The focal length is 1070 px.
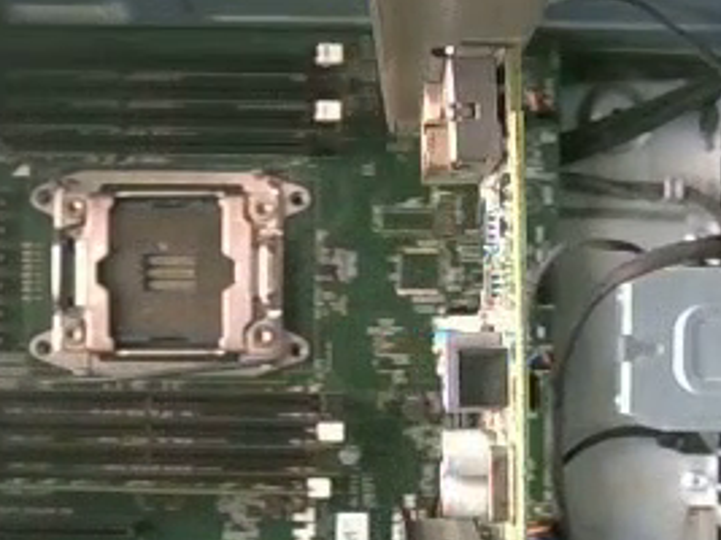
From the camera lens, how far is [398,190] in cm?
40.0

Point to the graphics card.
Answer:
(487, 341)

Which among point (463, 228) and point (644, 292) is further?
point (463, 228)

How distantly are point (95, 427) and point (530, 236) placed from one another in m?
0.18

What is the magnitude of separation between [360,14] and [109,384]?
16.3cm

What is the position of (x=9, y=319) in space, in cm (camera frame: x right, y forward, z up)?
(-12.9, 40.0, -1.9)

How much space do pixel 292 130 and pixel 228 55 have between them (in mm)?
37

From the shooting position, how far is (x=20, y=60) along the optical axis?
1.335 ft

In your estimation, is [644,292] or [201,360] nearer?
[644,292]

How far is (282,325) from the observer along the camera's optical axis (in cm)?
39.5

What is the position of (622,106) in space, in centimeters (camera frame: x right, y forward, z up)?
(10.1, 41.4, 6.2)

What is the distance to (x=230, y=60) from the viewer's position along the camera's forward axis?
0.40 m

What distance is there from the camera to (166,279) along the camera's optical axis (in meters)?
0.40

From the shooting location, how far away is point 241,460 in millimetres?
389

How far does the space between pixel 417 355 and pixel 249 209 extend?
0.268 ft

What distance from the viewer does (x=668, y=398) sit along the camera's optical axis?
0.31 metres

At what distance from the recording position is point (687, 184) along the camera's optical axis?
41.3 cm
